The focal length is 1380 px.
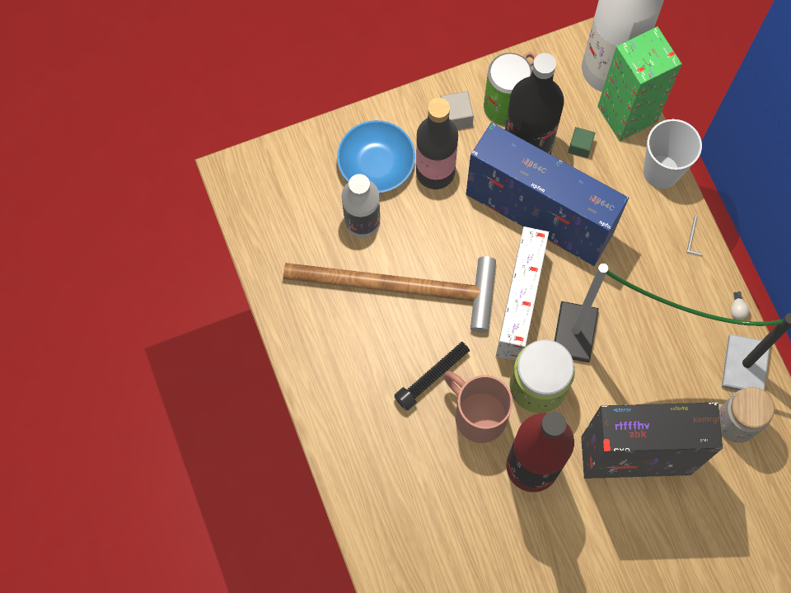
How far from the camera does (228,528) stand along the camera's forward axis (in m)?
2.83

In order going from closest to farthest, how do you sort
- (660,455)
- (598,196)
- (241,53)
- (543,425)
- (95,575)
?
(543,425), (660,455), (598,196), (95,575), (241,53)

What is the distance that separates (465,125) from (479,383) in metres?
0.42

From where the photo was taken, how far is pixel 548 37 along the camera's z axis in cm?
217.1

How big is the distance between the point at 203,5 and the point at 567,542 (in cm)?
175.0

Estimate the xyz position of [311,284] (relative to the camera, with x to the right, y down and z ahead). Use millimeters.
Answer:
(-125, -18, 2055)

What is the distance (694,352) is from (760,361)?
96mm

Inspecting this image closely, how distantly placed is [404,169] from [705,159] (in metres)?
1.17

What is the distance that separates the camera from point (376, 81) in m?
3.13

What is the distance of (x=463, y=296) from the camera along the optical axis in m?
2.02

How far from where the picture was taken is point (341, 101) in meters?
3.11

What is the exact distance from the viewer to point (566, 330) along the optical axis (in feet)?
6.61

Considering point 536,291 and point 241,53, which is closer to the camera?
point 536,291

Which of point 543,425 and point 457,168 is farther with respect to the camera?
point 457,168

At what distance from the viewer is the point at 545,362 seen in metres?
1.90

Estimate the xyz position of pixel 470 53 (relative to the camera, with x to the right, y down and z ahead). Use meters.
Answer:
(0.172, -0.555, 3.144)

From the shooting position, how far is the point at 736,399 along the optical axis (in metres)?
1.89
